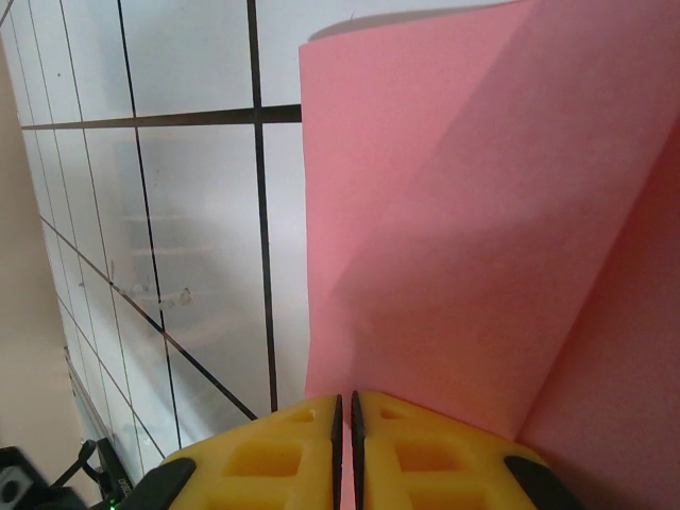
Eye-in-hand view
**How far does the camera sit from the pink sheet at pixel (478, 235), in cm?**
Approximately 6.6 cm

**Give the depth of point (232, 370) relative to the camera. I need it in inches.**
Approximately 6.0 in

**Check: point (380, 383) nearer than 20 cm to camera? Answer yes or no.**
Yes

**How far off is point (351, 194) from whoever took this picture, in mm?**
Approximately 85 mm

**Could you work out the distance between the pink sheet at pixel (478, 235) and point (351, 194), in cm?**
Approximately 2.9 cm

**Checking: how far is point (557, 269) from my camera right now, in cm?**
Approximately 5.8 cm

